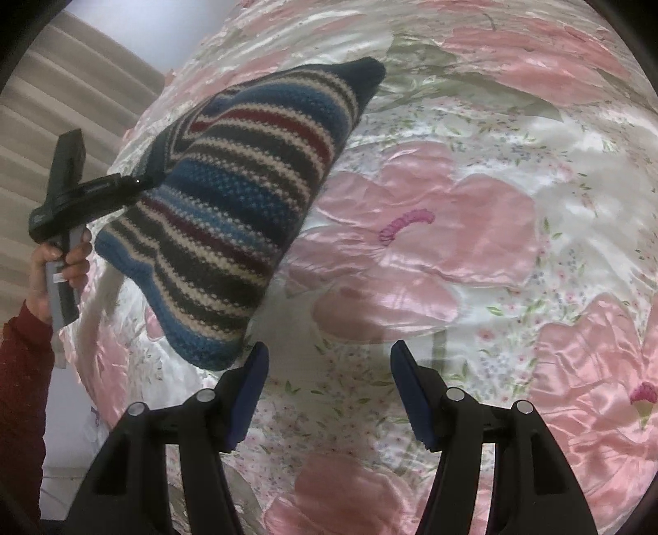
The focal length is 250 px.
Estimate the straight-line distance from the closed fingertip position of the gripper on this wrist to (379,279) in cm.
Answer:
5.9

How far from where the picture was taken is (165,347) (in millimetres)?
209

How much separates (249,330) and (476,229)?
178 mm

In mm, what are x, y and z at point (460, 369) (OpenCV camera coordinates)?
(75, 51, 124)

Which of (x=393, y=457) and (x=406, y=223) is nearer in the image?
(x=393, y=457)

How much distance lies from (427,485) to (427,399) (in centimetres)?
9.4

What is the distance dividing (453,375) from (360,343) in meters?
0.06

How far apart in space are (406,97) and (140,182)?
0.977 feet

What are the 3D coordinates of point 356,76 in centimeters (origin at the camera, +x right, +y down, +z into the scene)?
(2.0, -14.7, 13.8)

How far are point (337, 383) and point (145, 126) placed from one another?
743mm

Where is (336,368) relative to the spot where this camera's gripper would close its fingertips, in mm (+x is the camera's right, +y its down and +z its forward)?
(4, 19, 24)

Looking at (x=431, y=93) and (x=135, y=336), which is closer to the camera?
(x=431, y=93)

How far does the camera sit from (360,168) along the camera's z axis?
0.19 meters

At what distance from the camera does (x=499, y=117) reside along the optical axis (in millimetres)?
144

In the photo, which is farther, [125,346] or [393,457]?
[125,346]

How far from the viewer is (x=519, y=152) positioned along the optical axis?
0.14 metres

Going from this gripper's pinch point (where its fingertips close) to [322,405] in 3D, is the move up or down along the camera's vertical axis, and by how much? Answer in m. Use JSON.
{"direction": "down", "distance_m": 0.044}

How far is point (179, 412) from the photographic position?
0.06m

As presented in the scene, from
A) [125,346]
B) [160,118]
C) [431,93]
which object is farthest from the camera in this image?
[160,118]

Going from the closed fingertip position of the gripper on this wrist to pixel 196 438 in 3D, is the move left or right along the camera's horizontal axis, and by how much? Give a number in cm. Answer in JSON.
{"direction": "left", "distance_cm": 3.9}

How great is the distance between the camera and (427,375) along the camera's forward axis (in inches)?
3.39

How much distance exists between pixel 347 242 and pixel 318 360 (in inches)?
3.31

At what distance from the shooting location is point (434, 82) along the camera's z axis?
0.18 m

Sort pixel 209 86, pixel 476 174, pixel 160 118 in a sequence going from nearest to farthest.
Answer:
pixel 476 174, pixel 209 86, pixel 160 118

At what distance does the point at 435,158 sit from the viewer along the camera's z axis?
0.17 m

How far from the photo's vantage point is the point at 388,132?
191 mm

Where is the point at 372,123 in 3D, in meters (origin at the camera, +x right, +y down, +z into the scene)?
(0.040, -0.143, 0.198)
